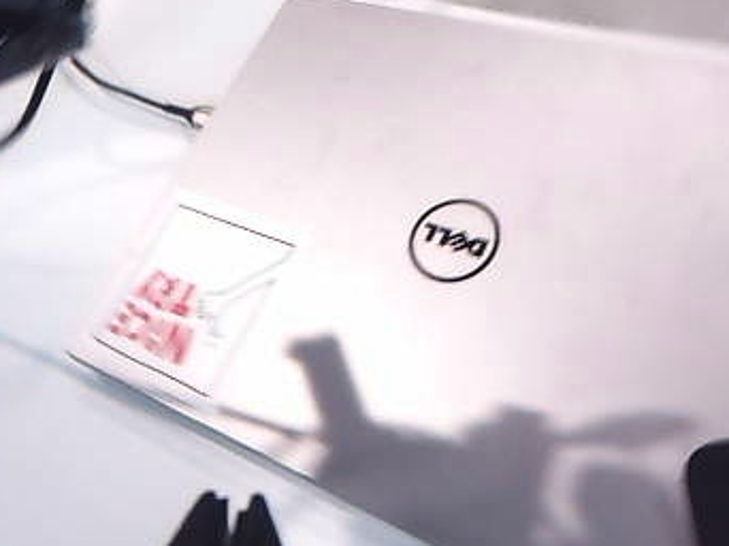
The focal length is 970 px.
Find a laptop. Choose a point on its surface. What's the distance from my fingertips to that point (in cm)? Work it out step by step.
Where the fingertips would meet: pixel (237, 536), depth ~ 9.6 cm
Laptop: pixel (470, 267), depth ~ 40.0 cm
Forward = object depth - fingertip depth = 40.0 - 9.6 = 30.4 cm
Right of the fingertips ~ 6.8 cm
Down from the fingertips ~ 0.8 cm
Straight-line distance = sqrt(forward**2 + right**2 + down**2) = sqrt(30.4**2 + 6.8**2 + 0.8**2) = 31.2 cm
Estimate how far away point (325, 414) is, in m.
0.39
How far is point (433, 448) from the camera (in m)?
0.36
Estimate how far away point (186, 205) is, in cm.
48.1
